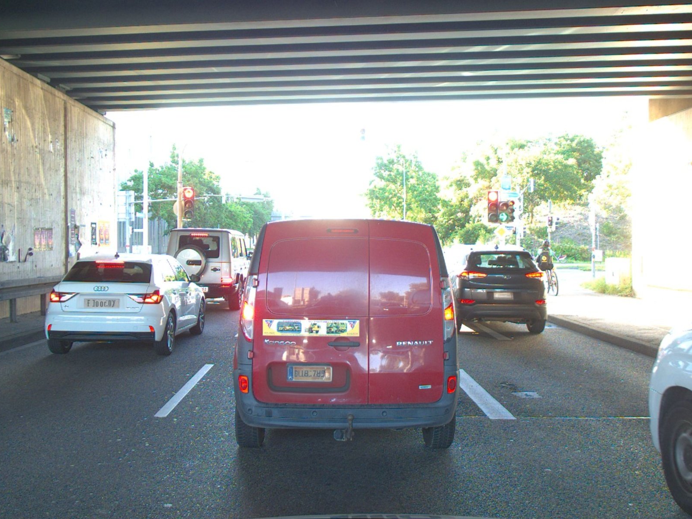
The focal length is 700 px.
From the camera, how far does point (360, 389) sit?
16.6 feet

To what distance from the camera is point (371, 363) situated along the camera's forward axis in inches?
199

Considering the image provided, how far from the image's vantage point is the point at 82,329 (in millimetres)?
9599

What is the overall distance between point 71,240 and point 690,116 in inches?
595

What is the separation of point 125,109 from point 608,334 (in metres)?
14.1

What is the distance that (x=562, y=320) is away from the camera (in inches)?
593

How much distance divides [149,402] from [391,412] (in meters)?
3.18

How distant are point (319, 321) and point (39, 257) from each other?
11.6m

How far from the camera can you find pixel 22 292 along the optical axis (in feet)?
39.8

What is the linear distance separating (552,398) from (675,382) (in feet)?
9.95

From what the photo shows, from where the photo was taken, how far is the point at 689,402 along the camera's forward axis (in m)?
4.46

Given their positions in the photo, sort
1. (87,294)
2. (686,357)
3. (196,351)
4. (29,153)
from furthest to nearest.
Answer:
1. (29,153)
2. (196,351)
3. (87,294)
4. (686,357)

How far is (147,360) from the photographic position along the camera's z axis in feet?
31.5

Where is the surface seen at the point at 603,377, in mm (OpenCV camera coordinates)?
(3206, 1404, 8686)

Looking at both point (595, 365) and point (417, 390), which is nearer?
point (417, 390)

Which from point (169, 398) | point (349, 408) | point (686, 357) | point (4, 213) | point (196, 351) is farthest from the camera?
point (4, 213)

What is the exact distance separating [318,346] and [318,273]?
50cm

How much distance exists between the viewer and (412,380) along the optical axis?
5084mm

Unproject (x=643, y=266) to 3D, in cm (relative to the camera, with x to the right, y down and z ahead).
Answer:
(814, 18, 1905)

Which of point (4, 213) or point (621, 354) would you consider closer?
point (621, 354)

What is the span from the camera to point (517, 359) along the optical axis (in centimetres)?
1020

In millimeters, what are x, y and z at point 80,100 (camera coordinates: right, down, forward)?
(-7168, -4093, 18873)

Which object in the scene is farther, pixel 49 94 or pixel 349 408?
pixel 49 94
